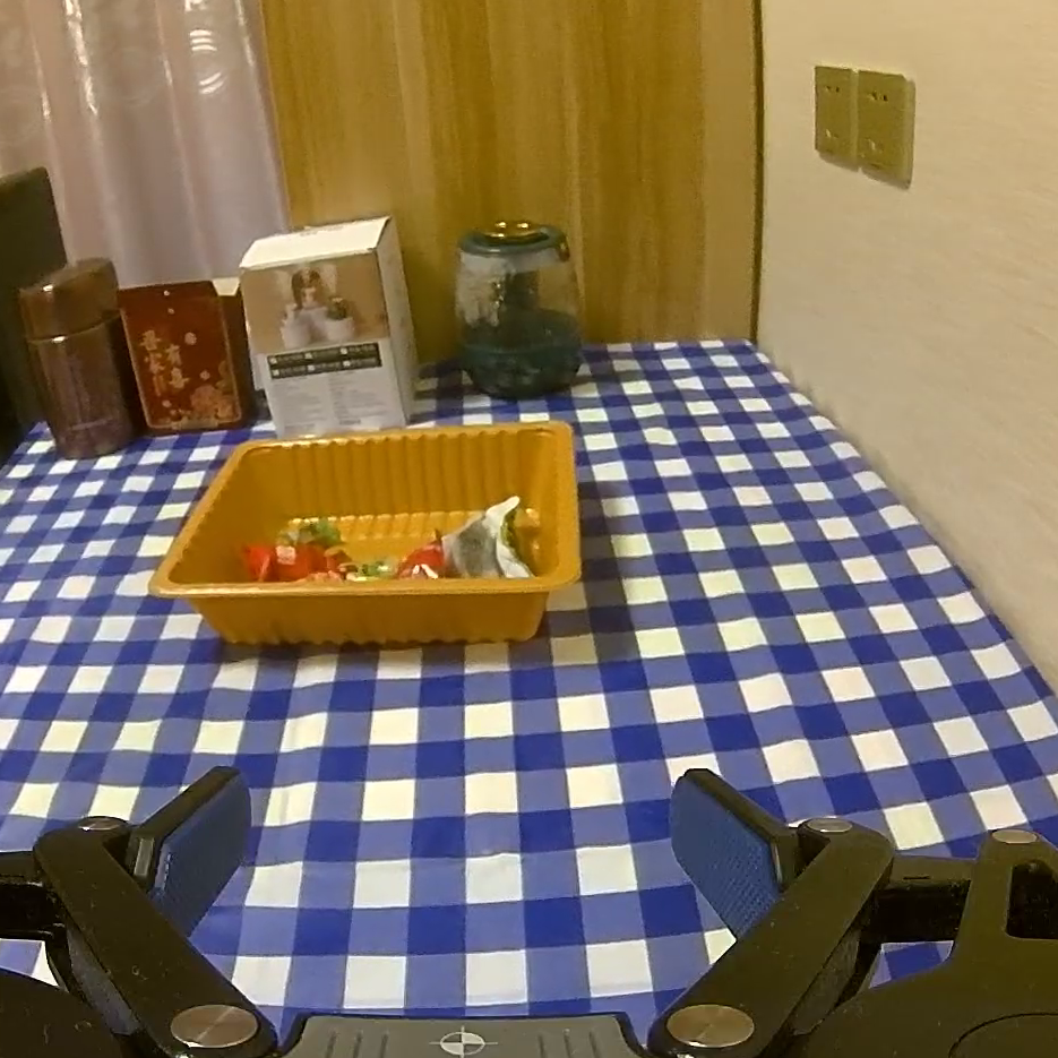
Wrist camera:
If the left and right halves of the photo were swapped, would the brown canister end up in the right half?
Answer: Yes.
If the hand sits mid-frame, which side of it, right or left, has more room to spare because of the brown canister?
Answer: Right.
